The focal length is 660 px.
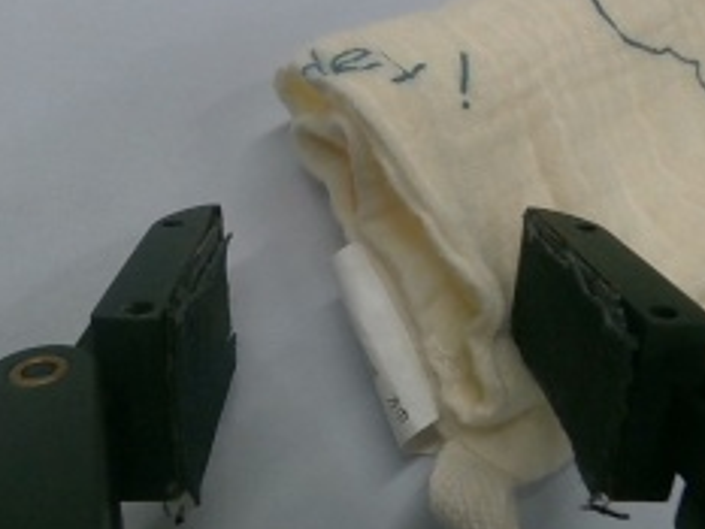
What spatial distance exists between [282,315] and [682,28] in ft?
0.373

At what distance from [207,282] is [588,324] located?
2.00 inches

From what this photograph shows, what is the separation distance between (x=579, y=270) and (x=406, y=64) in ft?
0.162

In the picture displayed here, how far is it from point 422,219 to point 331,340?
0.134ft

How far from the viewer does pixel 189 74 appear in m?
0.139

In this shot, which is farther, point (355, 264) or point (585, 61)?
point (585, 61)

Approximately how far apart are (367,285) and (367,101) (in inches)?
1.17

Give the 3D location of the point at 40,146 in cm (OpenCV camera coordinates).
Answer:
(-6.0, -2.3, 12.5)

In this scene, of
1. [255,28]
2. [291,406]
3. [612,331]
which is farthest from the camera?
[255,28]

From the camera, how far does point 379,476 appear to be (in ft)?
0.407

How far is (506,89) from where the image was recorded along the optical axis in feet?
0.401

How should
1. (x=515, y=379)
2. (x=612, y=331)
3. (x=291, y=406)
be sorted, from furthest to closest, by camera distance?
(x=291, y=406), (x=515, y=379), (x=612, y=331)

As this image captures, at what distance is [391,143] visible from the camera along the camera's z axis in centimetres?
10.3

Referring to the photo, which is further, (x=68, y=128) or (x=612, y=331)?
(x=68, y=128)

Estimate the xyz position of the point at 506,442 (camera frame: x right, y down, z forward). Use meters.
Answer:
(0.025, 0.029, 0.106)

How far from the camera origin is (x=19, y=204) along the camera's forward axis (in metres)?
0.118

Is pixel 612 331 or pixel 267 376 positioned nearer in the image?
pixel 612 331

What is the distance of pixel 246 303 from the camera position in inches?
5.19

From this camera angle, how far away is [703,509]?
0.071 meters

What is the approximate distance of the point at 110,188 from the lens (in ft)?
0.406

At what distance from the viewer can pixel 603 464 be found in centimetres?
7.7

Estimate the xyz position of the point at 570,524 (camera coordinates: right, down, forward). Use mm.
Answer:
(45, 54, 137)
